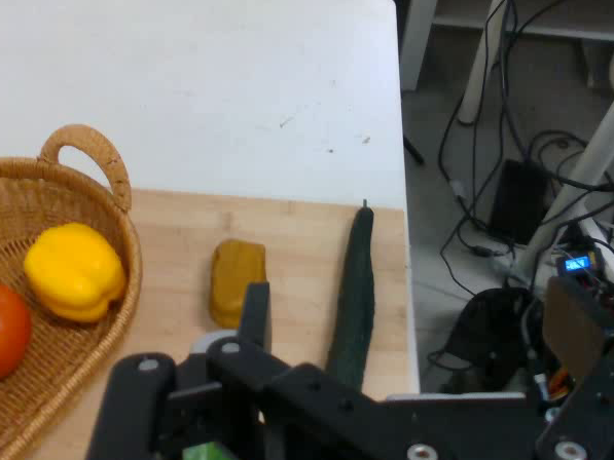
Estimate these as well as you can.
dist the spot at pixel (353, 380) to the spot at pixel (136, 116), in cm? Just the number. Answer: 42.0
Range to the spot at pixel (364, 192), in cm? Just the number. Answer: 69.3
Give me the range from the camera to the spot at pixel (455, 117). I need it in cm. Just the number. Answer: 172.9
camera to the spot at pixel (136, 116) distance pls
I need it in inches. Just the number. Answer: 29.3
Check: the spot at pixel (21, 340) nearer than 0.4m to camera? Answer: no
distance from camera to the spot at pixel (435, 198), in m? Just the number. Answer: 1.540
